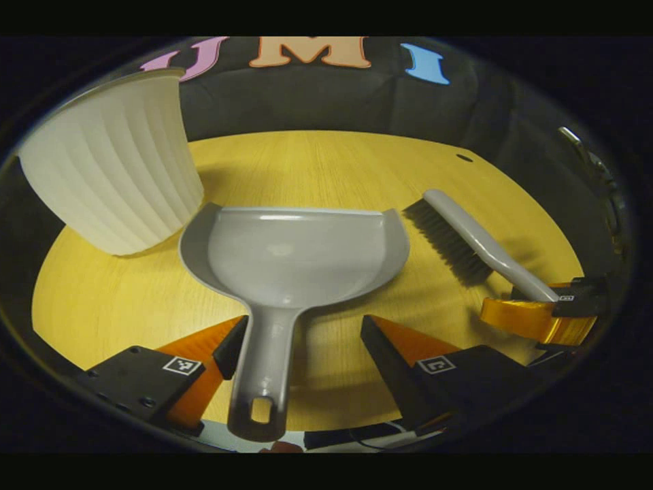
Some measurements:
1. How far away does the surface at (x=436, y=380) sit from the point where this was shot?
about 55 millimetres
2. How far away does the surface at (x=218, y=358) sit from the point where this was shot?
about 78 millimetres
3. How far away does the surface at (x=216, y=358) sit from the point where this was shot?
about 77 millimetres
4. How far away does the surface at (x=209, y=358) sit from the point where this was shot?
about 73 millimetres
5. How far away does the surface at (x=447, y=356) sit from the point where this was shot?
about 69 millimetres
6. How far away does the surface at (x=171, y=358) sit from the point where this was shot?
about 61 millimetres
7. distance from camera to the surface at (x=209, y=354)?
about 77 millimetres
8. Estimate how far the surface at (x=209, y=358) lies from the surface at (x=216, y=358) in the physical scene.
about 5 millimetres
